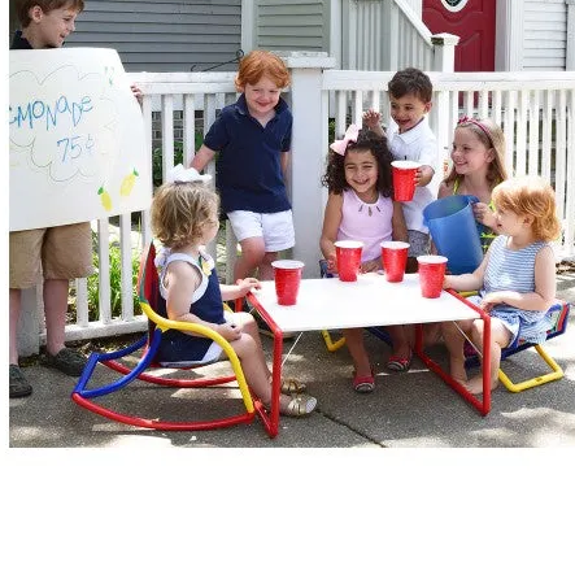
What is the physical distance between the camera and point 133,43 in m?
10.9

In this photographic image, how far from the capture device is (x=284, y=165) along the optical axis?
17.4 feet

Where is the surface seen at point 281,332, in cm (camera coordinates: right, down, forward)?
(-2, 16, 405)

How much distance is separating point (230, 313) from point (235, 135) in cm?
100

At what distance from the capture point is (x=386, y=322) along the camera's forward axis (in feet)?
13.8

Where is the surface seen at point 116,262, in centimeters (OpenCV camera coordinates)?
(-88, -13, 598)

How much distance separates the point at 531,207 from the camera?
14.8 feet

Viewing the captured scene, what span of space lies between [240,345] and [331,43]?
699 cm

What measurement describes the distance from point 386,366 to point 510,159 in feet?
6.73

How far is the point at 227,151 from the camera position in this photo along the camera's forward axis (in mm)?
5070

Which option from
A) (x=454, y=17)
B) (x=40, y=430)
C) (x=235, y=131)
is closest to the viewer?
(x=40, y=430)

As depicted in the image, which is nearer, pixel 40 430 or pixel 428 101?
pixel 40 430

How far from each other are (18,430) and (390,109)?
2.60 meters

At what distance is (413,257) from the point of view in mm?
5226

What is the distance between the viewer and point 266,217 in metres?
5.16

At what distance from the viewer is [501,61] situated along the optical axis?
40.3 ft

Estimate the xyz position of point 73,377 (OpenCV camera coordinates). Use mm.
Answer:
(-859, 359, 4675)

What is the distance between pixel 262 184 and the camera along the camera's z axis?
5.11 metres

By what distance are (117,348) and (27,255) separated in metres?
0.80

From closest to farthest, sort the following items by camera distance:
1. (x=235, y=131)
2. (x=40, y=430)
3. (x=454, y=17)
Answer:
(x=40, y=430), (x=235, y=131), (x=454, y=17)

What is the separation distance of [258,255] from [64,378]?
40.4 inches

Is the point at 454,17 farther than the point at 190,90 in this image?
Yes
